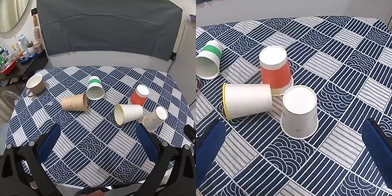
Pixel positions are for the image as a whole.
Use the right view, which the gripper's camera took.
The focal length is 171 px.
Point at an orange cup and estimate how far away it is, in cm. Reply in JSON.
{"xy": [275, 69], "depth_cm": 31.3}
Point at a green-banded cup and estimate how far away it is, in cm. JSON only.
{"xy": [208, 60], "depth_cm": 38.3}
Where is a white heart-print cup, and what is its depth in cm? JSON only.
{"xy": [300, 113], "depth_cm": 24.2}
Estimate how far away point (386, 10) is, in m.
0.747
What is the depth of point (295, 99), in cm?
25.9
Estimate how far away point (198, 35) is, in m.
0.530
